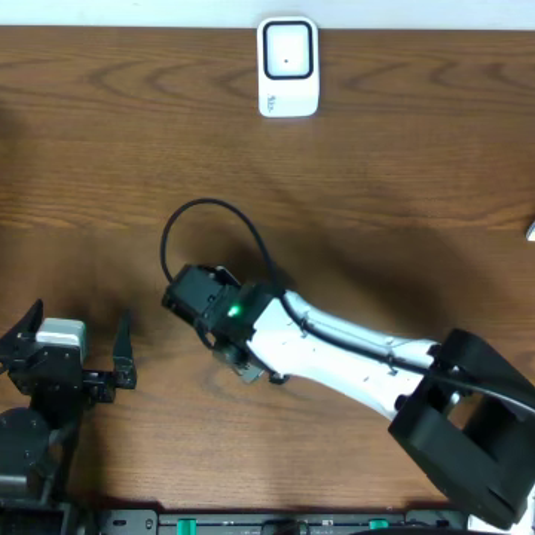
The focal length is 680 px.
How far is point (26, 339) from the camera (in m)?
0.752
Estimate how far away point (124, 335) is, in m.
0.726
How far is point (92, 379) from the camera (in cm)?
68.9
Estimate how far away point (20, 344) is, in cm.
71.2
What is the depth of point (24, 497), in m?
0.596
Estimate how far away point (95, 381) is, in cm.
68.8
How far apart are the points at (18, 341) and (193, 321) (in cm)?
18.3
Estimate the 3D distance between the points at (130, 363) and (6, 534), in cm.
19.4
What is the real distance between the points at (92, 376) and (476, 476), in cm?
39.4
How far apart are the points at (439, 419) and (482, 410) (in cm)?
6.9
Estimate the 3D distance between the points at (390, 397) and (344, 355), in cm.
5.9
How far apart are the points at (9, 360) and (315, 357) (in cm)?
35.1
